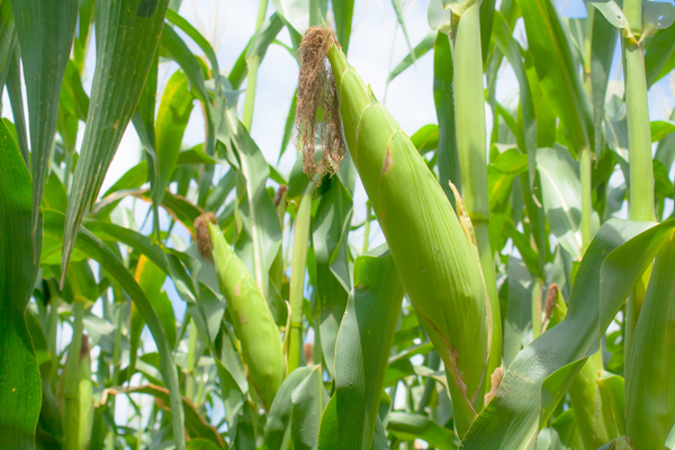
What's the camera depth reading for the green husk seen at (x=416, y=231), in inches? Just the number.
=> 17.9
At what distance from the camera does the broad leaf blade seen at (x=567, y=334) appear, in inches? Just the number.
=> 18.0
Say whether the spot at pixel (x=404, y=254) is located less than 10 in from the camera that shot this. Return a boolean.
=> false
